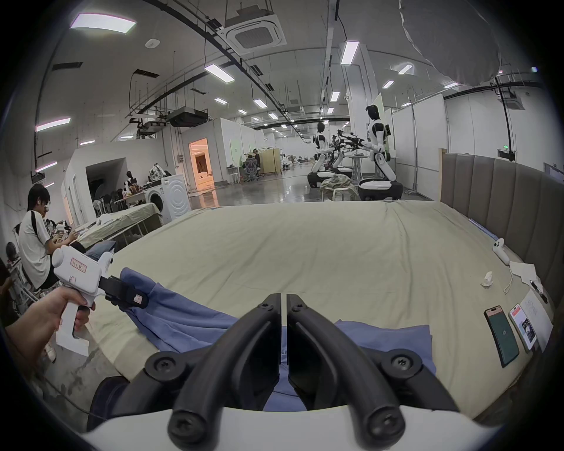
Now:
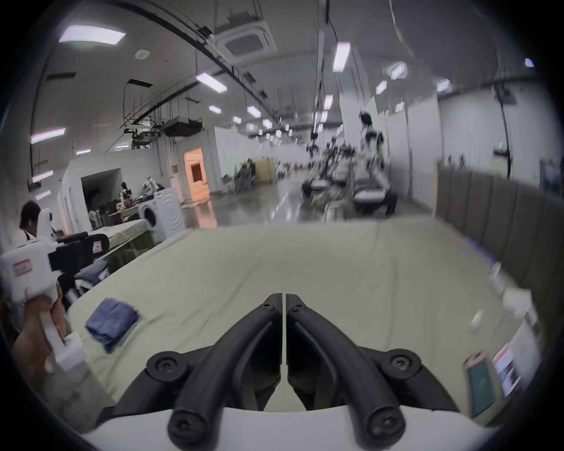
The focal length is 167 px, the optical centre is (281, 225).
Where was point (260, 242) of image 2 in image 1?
[273, 216]
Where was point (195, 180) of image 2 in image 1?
[199, 170]
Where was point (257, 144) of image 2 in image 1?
[262, 135]
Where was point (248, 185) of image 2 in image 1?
[253, 176]
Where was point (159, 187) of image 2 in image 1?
[166, 173]
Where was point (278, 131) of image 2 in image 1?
[283, 125]
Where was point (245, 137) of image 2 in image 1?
[251, 129]
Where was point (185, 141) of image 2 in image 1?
[191, 131]
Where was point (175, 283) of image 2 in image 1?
[188, 251]
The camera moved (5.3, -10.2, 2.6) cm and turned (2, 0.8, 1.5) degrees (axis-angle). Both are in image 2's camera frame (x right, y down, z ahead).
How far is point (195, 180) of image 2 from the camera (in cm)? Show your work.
Same point in image 1: (199, 170)
Lens distortion: too large to triangulate
Depth by eye ≈ 693.7 cm
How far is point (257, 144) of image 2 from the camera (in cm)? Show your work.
Same point in image 1: (262, 135)
Lens distortion: too large to triangulate
Depth by eye ≈ 682.1 cm
